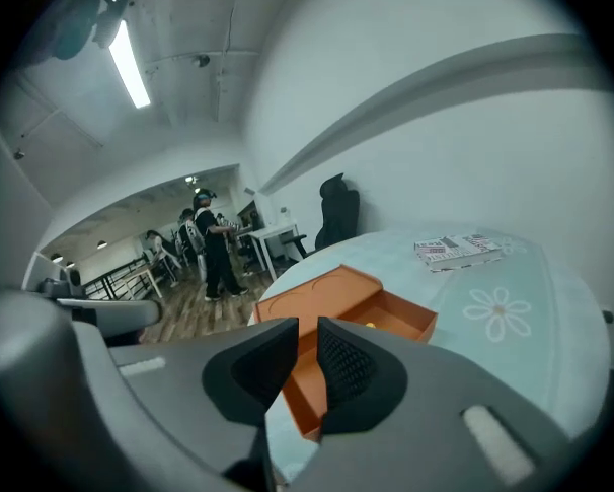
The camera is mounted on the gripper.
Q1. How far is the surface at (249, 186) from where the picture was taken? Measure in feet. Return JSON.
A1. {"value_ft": 8.9}

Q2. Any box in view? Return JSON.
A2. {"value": true}

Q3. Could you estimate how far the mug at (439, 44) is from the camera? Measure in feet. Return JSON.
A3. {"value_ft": null}

